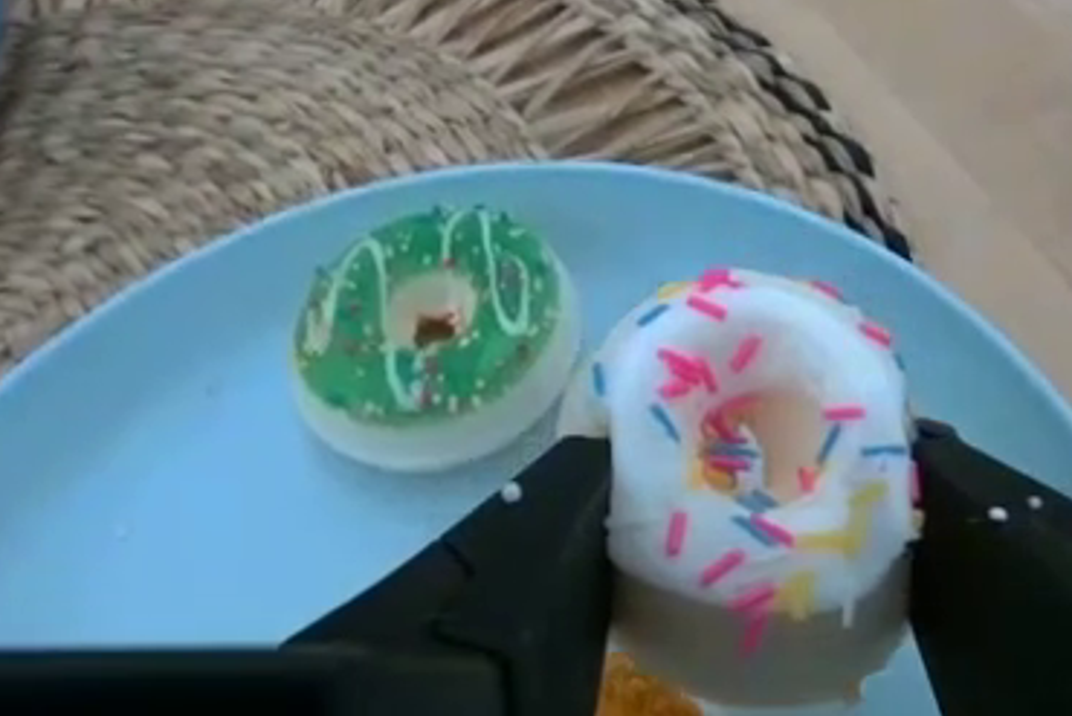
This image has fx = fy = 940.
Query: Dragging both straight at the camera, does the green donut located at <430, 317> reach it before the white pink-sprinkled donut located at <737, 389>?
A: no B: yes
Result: A
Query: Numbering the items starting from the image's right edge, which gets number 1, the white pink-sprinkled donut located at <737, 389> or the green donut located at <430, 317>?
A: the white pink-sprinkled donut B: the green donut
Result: A
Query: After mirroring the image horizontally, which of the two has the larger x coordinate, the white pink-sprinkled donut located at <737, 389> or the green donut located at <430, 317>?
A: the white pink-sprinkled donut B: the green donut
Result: B
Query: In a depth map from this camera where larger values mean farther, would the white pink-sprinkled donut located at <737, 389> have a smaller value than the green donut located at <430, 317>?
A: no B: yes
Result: B
